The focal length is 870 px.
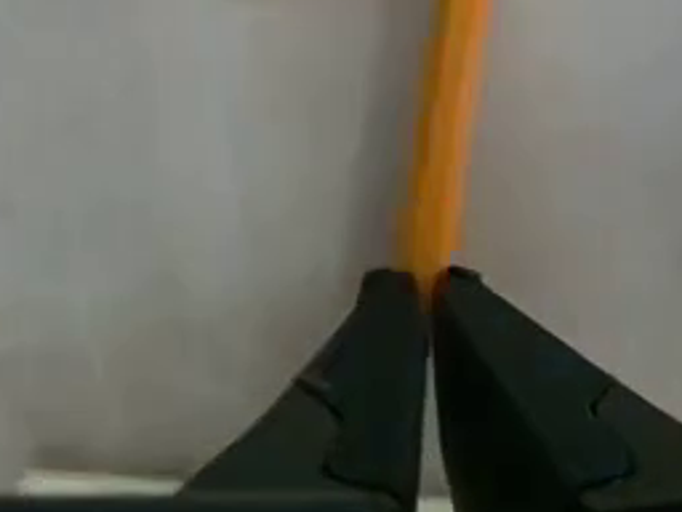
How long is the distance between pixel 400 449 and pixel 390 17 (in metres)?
0.070

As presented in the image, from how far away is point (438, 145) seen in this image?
0.114 m

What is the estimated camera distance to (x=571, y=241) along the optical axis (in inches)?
4.56

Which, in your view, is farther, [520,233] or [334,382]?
[520,233]

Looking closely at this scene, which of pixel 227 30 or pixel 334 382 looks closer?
pixel 334 382

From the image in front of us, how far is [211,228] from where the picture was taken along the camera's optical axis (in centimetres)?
11.7

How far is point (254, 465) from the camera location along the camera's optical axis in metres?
0.063

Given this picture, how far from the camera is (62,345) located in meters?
0.116

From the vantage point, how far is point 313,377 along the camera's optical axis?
77mm

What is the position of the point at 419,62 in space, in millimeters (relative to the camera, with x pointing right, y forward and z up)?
(11, 117, 27)

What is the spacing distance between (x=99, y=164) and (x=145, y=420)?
34 millimetres

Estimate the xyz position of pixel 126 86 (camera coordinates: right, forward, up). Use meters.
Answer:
(-0.029, 0.118, 0.023)

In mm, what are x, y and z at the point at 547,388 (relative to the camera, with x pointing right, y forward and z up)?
(18, 75, -11)

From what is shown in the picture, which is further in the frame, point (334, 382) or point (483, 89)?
point (483, 89)

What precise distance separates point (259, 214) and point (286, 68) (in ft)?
0.067

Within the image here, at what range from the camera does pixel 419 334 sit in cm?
8.8

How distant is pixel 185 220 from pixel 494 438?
0.055 metres

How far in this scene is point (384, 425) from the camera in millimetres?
69

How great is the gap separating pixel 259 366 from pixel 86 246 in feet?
0.092

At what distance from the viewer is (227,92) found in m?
0.117
